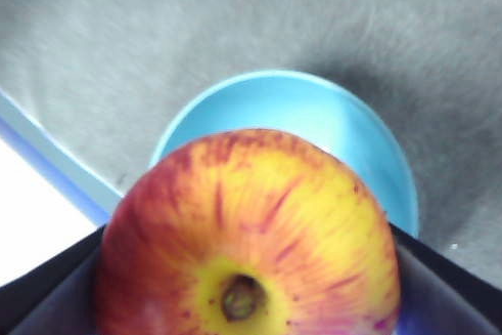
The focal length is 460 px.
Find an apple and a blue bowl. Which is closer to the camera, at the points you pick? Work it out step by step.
Apple: pixel (248, 243), depth ≈ 9.0 cm
Blue bowl: pixel (299, 103), depth ≈ 21.4 cm
Compare the depths: 9.0 < 21.4
Closer to the camera: apple
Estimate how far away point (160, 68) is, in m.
0.280
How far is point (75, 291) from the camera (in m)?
0.098
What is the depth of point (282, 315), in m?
0.090
